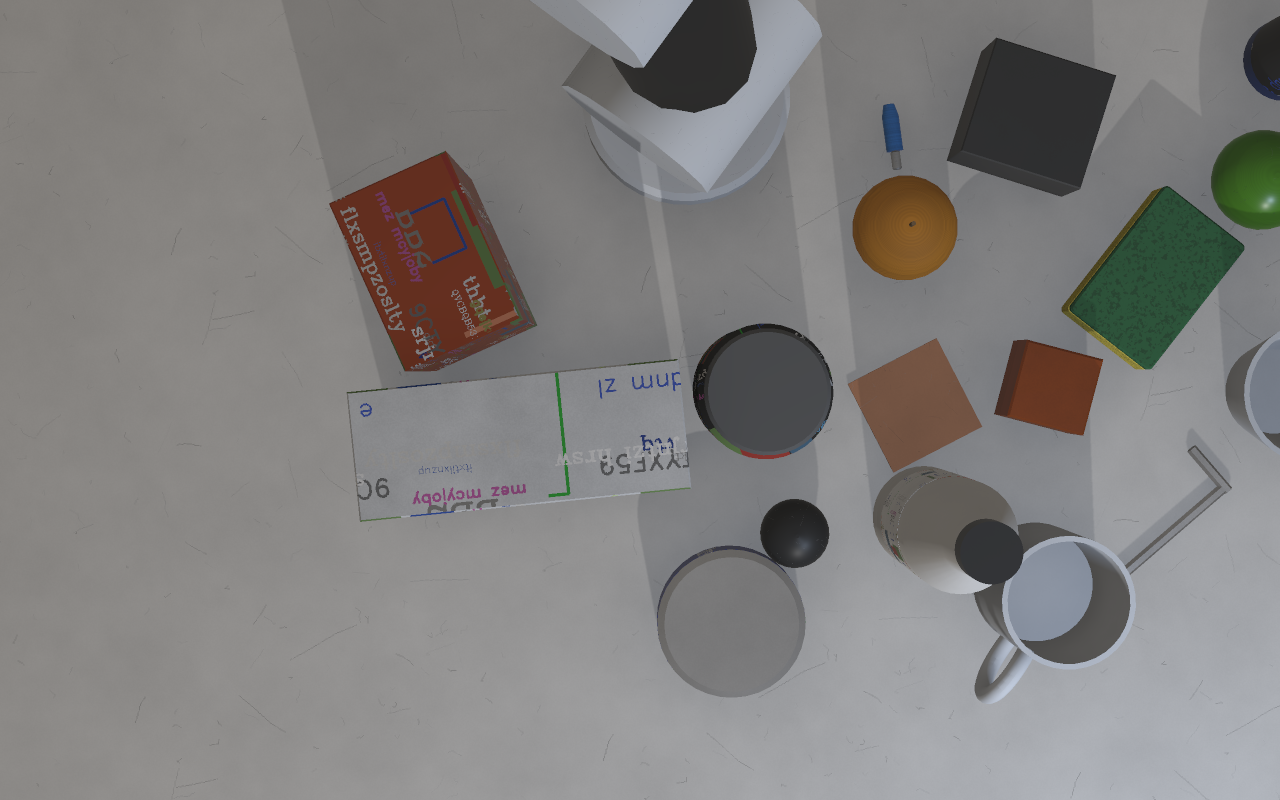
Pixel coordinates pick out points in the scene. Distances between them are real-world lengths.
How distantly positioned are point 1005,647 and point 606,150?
365 mm

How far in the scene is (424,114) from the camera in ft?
3.899

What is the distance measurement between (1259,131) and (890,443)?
0.898 ft

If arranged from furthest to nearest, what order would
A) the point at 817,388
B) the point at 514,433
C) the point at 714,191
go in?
the point at 714,191 → the point at 817,388 → the point at 514,433

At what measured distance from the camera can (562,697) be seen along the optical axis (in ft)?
3.917

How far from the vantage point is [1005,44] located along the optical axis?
1.135 metres

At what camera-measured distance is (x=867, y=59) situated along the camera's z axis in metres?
1.188

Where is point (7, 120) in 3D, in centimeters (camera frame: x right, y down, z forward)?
(-37.0, -16.4, 118.9)

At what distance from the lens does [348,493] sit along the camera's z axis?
1192mm

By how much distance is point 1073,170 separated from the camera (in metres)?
1.136

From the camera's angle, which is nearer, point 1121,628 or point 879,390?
point 1121,628

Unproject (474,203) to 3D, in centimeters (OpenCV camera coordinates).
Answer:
(-8.8, -10.5, 108.5)

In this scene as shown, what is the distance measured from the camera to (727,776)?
3.919 ft

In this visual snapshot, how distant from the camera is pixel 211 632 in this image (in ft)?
3.915

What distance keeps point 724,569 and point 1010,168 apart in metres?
0.278

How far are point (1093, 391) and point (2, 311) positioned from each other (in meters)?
0.633

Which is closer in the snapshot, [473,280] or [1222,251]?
[473,280]
